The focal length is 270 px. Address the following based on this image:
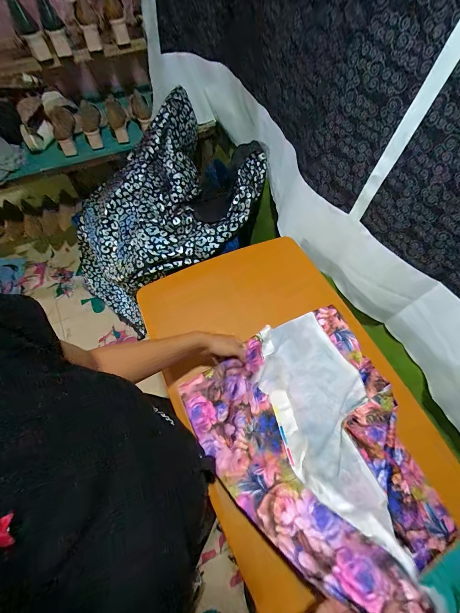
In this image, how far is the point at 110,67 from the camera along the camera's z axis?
3.532ft

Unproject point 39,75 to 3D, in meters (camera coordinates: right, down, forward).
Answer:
(-0.719, -0.871, 1.031)

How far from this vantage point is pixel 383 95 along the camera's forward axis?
0.474 meters

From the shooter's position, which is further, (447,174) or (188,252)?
(188,252)

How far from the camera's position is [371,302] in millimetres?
745

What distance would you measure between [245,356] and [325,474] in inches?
10.21

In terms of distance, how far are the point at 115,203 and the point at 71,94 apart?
0.667 meters

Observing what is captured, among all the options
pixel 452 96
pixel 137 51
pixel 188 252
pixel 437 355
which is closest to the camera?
pixel 452 96

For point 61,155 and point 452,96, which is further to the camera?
point 61,155

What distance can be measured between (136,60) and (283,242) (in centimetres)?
99.4

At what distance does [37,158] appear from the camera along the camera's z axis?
1.106 metres

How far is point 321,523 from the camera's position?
0.415 metres

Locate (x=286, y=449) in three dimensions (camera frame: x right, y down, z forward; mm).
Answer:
(110, 276, 528)

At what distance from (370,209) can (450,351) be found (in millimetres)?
399

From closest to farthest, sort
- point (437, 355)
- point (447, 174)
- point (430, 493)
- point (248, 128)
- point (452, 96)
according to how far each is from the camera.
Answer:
point (452, 96) < point (447, 174) < point (430, 493) < point (437, 355) < point (248, 128)

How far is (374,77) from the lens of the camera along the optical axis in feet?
1.537

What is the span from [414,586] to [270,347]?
409 millimetres

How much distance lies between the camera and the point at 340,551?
0.392 metres

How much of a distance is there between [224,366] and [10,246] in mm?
1757

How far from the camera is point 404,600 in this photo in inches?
13.30

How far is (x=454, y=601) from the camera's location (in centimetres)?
55.8

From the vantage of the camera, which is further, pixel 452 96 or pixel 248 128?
pixel 248 128

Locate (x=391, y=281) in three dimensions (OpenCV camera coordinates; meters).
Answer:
(0.411, -0.063, 0.694)
